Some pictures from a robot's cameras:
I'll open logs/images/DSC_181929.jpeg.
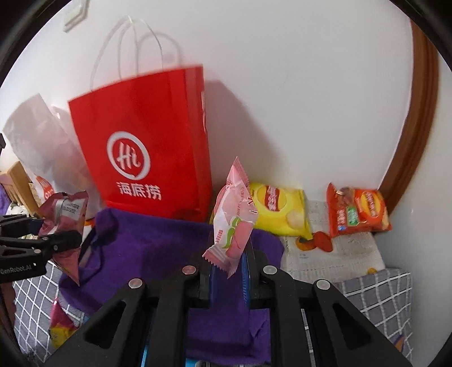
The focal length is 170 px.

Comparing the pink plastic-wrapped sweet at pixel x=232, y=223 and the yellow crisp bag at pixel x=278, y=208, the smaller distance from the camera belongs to the pink plastic-wrapped sweet.
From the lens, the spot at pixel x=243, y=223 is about 0.099 m away.
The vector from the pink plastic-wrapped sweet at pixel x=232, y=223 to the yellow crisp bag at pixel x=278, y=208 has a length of 0.230 m.
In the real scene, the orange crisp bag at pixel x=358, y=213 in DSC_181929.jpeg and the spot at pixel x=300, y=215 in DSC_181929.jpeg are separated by 0.145 m, point to point.
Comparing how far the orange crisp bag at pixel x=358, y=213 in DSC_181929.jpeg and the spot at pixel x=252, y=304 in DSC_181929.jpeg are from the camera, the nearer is the spot at pixel x=252, y=304 in DSC_181929.jpeg.
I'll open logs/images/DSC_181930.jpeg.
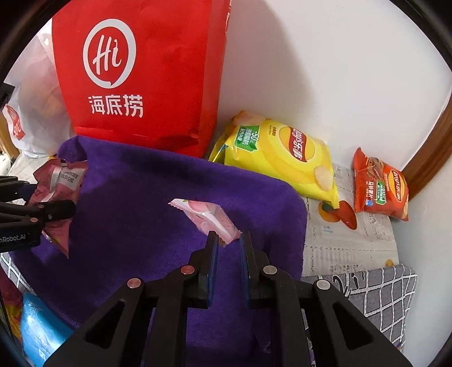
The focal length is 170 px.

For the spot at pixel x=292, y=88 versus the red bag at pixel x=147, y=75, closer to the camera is the red bag at pixel x=147, y=75.
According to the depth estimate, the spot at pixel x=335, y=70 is 0.173 m from the camera.
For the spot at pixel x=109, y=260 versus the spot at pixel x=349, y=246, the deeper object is the spot at pixel x=349, y=246.
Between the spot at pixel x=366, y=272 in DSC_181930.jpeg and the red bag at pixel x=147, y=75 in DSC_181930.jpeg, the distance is 0.338 m.
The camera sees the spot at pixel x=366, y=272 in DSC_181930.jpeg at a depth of 0.160 m.
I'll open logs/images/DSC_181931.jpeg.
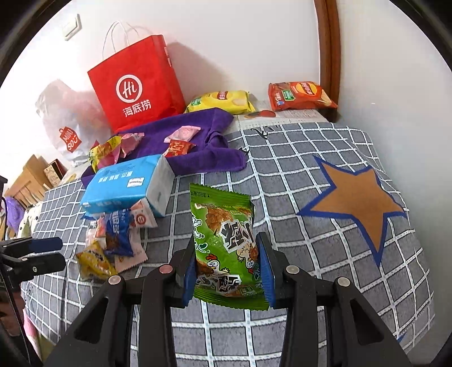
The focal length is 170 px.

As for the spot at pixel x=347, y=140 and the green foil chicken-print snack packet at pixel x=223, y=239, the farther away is the spot at pixel x=347, y=140.
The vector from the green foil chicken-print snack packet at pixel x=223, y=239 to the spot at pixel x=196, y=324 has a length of 0.123 m.
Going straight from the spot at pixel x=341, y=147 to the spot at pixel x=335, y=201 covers 0.146 m.
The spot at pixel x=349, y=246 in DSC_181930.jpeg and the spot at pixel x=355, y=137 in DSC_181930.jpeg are 0.198 m apart.
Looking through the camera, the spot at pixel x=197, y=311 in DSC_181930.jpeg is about 0.123 m away.
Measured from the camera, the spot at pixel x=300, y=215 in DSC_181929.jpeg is 0.307 m away.
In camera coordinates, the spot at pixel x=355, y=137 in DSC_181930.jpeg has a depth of 0.251 m.
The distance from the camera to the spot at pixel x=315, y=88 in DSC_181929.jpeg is 0.241 m.
